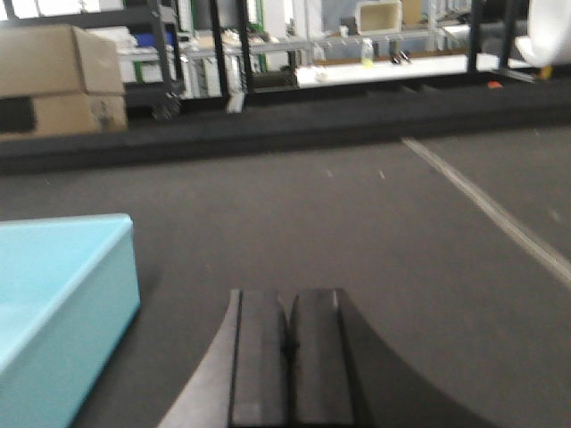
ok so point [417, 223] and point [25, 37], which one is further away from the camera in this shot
point [25, 37]

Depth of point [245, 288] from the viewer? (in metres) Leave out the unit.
0.522

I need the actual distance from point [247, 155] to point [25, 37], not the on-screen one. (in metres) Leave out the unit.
0.502

